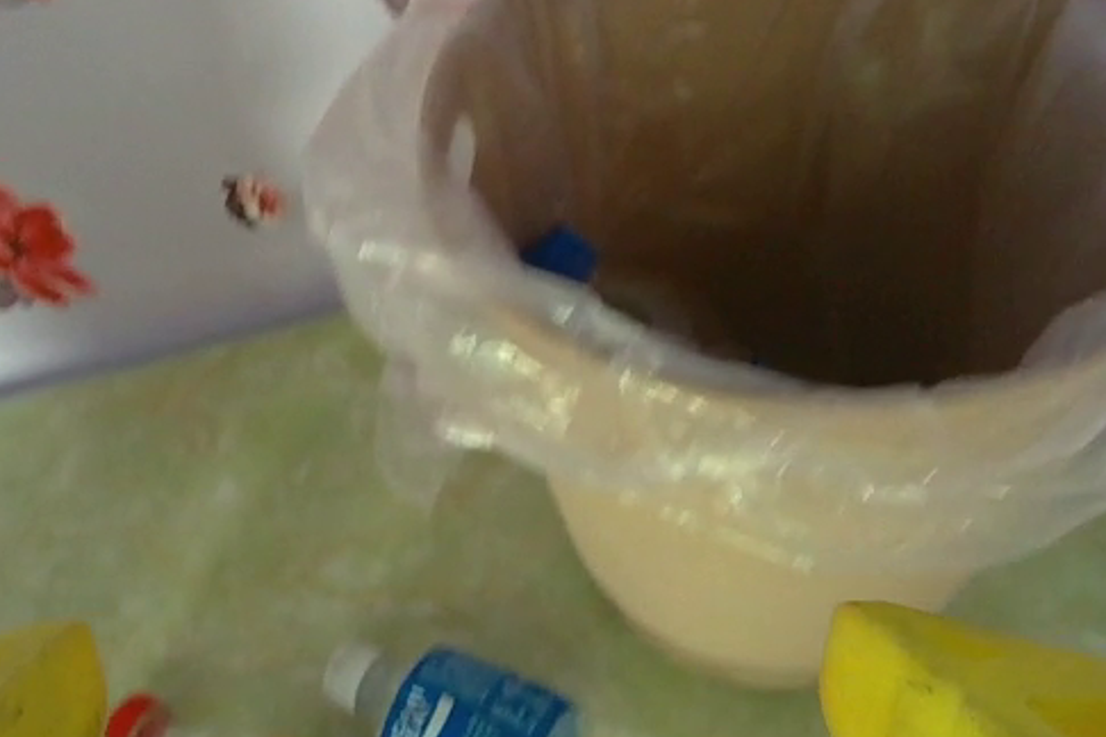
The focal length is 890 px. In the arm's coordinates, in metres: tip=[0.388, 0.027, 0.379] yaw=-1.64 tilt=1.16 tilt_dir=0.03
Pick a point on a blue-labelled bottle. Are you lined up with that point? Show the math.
Blue-labelled bottle: at (472, 733)
Spot straight below the gripper: below the image
Error right in the image: about -0.063 m
Error up in the image: about 0.077 m
Image right, in the arm's axes = (cos(yaw), sin(yaw)) = (cos(-1.64), sin(-1.64)) = (-0.069, -0.998)
Image up, in the arm's axes = (-sin(yaw), cos(yaw)) = (0.998, -0.069)
Move = error right * image right + error up * image up = -0.063 * (-0.069, -0.998) + 0.077 * (0.998, -0.069) = (0.081, 0.058) m
Goal = tip + move = (0.388, 0.027) + (0.081, 0.058) = (0.469, 0.085) m
Distance to move = sqrt(0.081^2 + 0.058^2) = 0.100 m
Lined up (within 0.02 m)? 0.100 >= 0.02, so no
